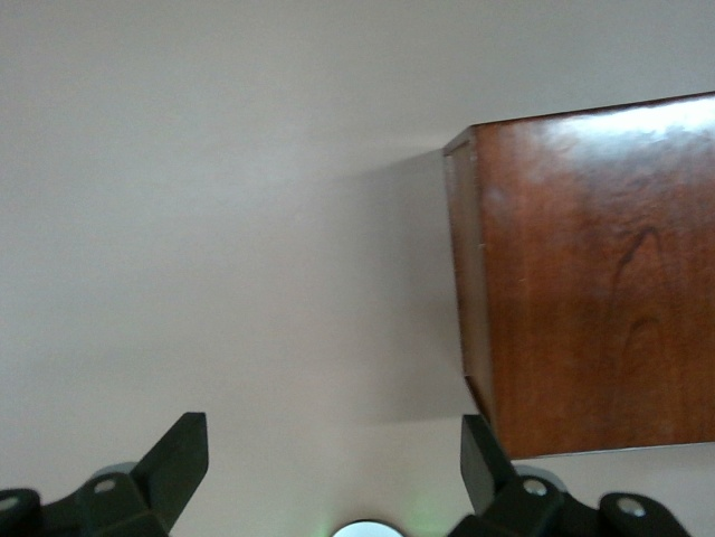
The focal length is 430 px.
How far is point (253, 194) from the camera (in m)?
0.635
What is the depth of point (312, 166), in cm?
62.2
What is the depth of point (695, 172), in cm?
39.4
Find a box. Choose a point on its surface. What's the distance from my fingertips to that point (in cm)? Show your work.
Where the fingertips would meet: at (333, 437), depth ≈ 16.4 cm
Box: at (592, 281), depth ≈ 41.7 cm
Ahead = object depth − fingertip depth = 41.7 − 16.4 = 25.3 cm
Right of the fingertips ≈ 23.5 cm
Down from the fingertips ≈ -5.5 cm
Total distance = √(ahead² + right² + down²) = √(25.3² + 23.5² + (-5.5)²) = 35.0 cm
